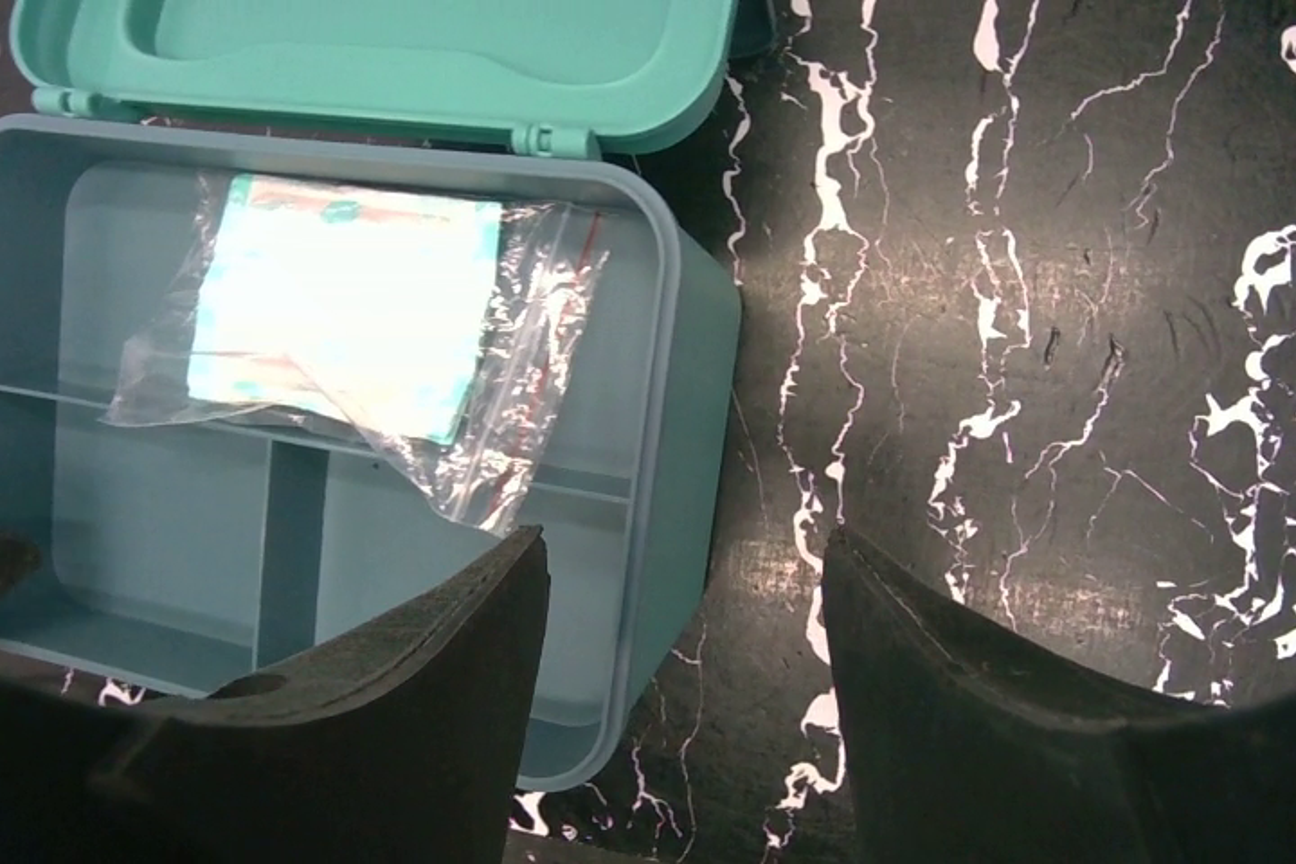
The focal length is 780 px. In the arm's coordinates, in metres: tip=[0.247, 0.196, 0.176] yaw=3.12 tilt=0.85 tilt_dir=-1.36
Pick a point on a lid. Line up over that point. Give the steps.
Lid: pixel (301, 72)
Where the gripper would land: (784, 466)
Offset right in the picture ≈ -0.120 m
Offset up in the picture ≈ 0.117 m
Picture right, in the arm's axes = (cos(yaw), sin(yaw)) = (cos(3.12), sin(3.12)) = (-1.000, 0.022)
Picture up, in the arm's axes = (-sin(yaw), cos(yaw)) = (-0.022, -1.000)
Move = offset right × picture right + offset up × picture up = -0.120 × (-1.000, 0.022) + 0.117 × (-0.022, -1.000) = (0.117, -0.120) m
Goal = tip + move = (0.247, 0.196) + (0.117, -0.120) = (0.364, 0.076) m
Length of the move = √(0.117² + (-0.120)²) = 0.168 m
Lined up before the move (within 0.02 m)? 0.168 ≥ 0.02, so no
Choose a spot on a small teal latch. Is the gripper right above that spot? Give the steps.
Small teal latch: pixel (540, 139)
Where the gripper would land: (784, 466)
Offset right in the picture ≈ -0.045 m
Offset up in the picture ≈ 0.091 m
Picture right, in the arm's axes = (cos(yaw), sin(yaw)) = (cos(3.12), sin(3.12)) = (-1.000, 0.022)
Picture up, in the arm's axes = (-sin(yaw), cos(yaw)) = (-0.022, -1.000)
Move = offset right × picture right + offset up × picture up = -0.045 × (-1.000, 0.022) + 0.091 × (-0.022, -1.000) = (0.043, -0.092) m
Goal = tip + move = (0.247, 0.196) + (0.043, -0.092) = (0.290, 0.104) m
Length of the move = √(0.043² + (-0.092)²) = 0.102 m
Lined up (within 0.02 m)? 0.102 ≥ 0.02, so no
